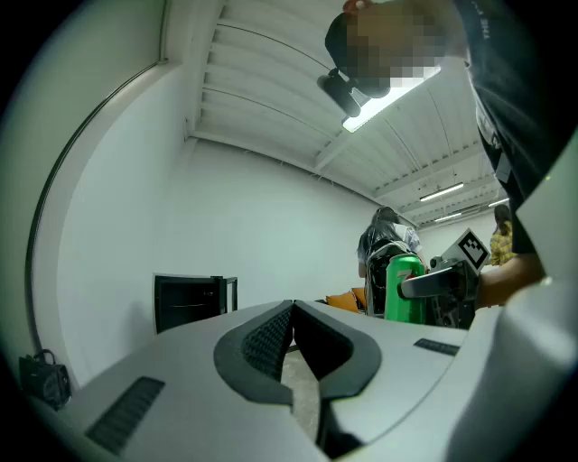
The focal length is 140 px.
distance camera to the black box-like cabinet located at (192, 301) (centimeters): 68
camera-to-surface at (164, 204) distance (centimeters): 118
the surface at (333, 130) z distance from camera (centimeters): 165
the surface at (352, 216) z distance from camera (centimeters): 266
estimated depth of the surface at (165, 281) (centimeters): 54
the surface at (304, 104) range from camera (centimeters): 130
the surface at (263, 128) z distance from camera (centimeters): 163
